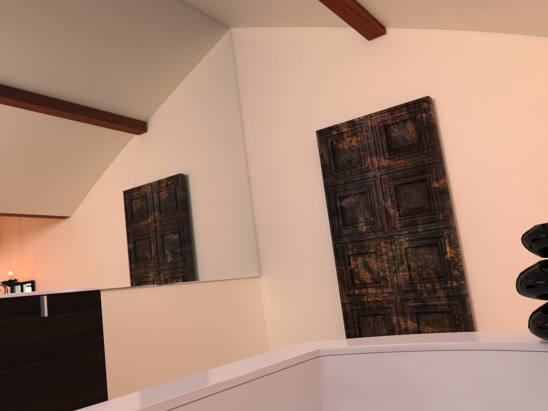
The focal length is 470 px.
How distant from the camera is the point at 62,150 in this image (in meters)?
2.01

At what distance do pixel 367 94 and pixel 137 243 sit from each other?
144 centimetres

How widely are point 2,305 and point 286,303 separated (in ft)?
5.59

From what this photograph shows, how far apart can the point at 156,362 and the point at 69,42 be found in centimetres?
153

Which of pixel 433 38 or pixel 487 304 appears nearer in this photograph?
pixel 487 304

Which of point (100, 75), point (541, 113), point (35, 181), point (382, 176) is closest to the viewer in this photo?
point (35, 181)

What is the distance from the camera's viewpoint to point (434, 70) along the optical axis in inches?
93.3

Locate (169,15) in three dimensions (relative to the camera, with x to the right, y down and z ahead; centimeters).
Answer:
(-61, -121, 275)

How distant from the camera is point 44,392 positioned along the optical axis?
1.42 meters

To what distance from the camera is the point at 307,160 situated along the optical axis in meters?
2.77

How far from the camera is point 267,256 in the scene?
2.91 metres

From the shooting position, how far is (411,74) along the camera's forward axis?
2.44m

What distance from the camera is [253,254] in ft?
9.54

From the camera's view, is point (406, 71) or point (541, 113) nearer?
point (541, 113)

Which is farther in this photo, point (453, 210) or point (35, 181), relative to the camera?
point (453, 210)

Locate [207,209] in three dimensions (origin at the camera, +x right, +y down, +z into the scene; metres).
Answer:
(-0.37, -0.08, 2.65)

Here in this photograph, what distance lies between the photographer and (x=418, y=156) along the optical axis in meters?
2.32

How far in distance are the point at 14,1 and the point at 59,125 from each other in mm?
540

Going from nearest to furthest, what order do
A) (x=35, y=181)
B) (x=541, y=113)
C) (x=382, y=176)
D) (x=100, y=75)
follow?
(x=35, y=181)
(x=541, y=113)
(x=100, y=75)
(x=382, y=176)

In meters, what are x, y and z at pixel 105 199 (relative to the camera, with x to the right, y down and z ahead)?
(-0.76, -0.11, 2.13)

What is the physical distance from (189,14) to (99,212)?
1493 mm

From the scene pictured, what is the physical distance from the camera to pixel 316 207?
271 centimetres

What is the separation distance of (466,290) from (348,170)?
33.5 inches
